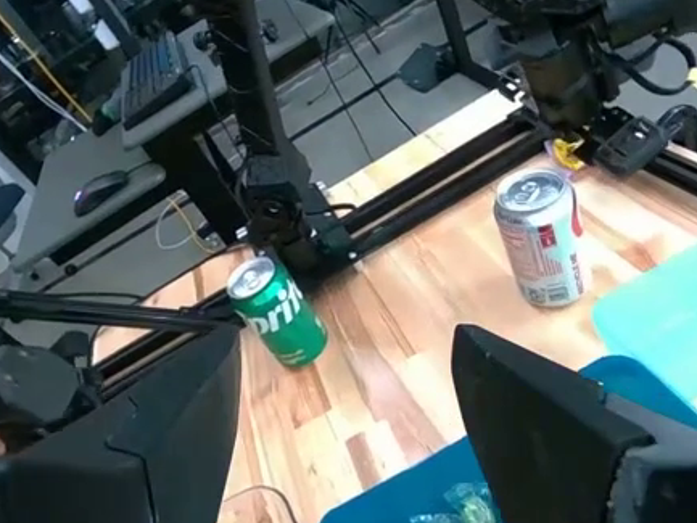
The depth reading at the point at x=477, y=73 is 2.55 m.
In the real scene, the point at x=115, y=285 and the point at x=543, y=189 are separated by 2.61 m, point to point.
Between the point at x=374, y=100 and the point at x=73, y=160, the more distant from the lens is the point at x=374, y=100.
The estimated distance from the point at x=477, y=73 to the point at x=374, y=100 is 0.56 m.
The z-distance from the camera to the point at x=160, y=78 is 1.02 m.
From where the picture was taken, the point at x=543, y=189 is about 0.44 m away.
